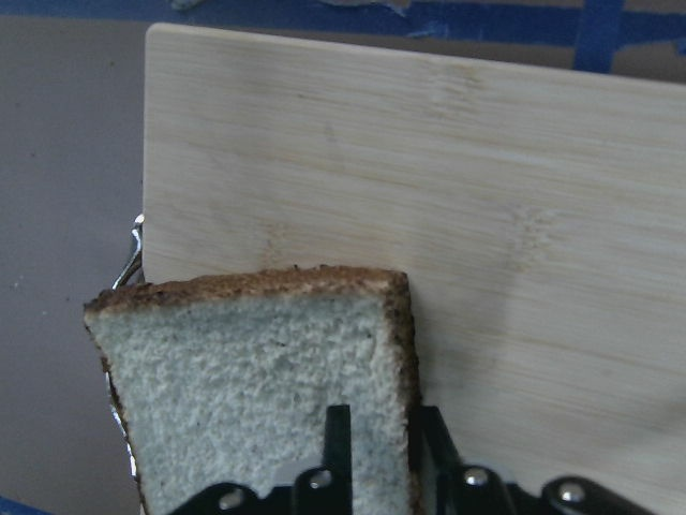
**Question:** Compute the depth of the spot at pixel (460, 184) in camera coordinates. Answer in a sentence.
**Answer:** In camera coordinates, the spot at pixel (460, 184) has a depth of 14.0 cm.

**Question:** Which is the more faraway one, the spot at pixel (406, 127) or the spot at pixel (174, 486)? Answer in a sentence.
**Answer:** Checking the spot at pixel (406, 127) against the spot at pixel (174, 486), the farther from the camera turns out to be the spot at pixel (174, 486).

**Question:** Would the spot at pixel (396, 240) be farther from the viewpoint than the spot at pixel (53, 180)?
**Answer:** nope

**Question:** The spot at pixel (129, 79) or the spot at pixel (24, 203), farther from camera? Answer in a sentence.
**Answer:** From the camera's viewpoint, the farther of the spot at pixel (129, 79) and the spot at pixel (24, 203) is the spot at pixel (24, 203).

